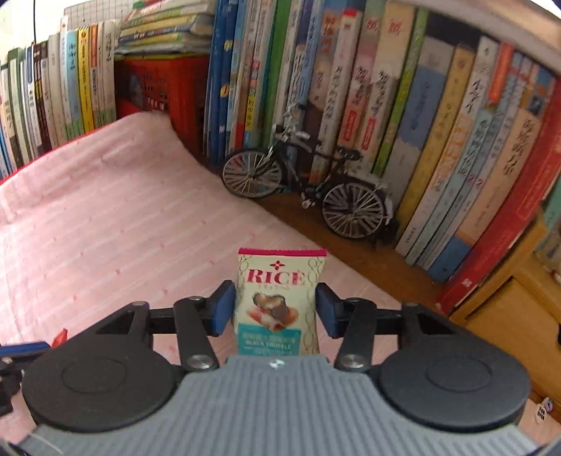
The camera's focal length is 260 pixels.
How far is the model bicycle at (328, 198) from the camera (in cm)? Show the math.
True size ~ 13.7 cm
Edge pixels: (265, 149), (373, 234)
Size in pixels = sqrt((373 - 265)**2 + (234 - 149)**2) = 137 px
Depth = focal length * true size / size in pixels = 260 * 13.7 / 137 = 26.0 cm
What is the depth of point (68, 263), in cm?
19.1
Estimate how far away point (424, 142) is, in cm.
20.5
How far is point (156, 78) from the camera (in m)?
0.299
